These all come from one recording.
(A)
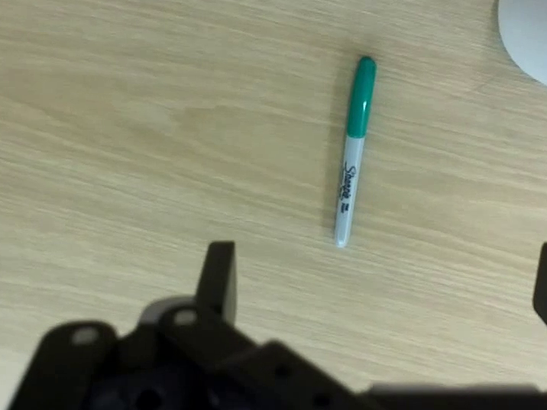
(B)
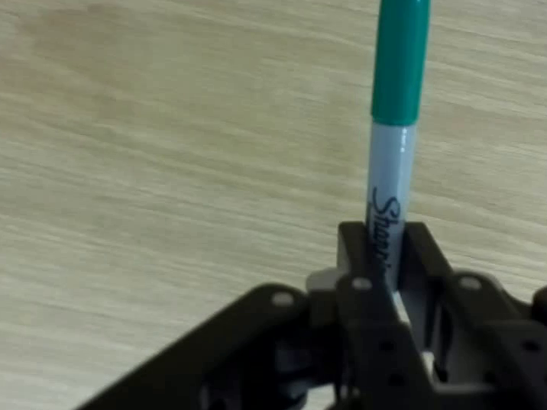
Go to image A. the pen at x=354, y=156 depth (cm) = 36.6
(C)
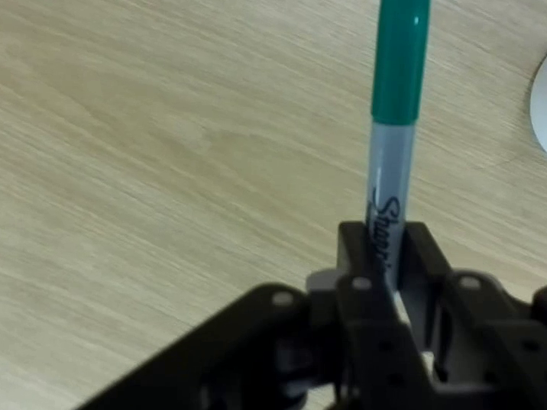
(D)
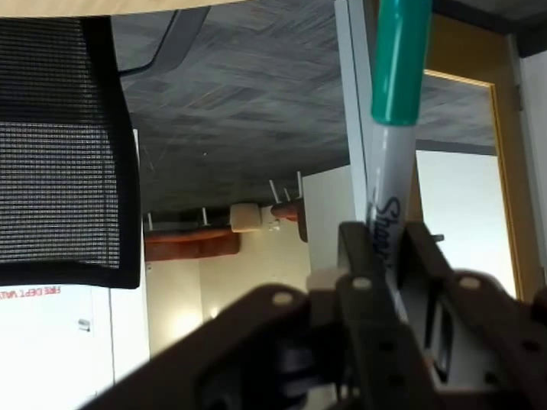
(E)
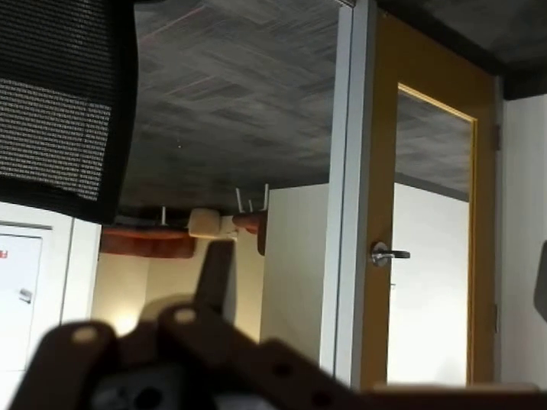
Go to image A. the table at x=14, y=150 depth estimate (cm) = 38.2
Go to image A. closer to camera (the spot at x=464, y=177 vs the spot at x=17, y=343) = spot at x=464, y=177
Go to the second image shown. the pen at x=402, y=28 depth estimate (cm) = 13.5
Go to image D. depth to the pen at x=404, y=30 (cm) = 13.9
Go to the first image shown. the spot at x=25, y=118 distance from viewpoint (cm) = 37.1
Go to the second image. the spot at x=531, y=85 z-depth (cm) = 23.7
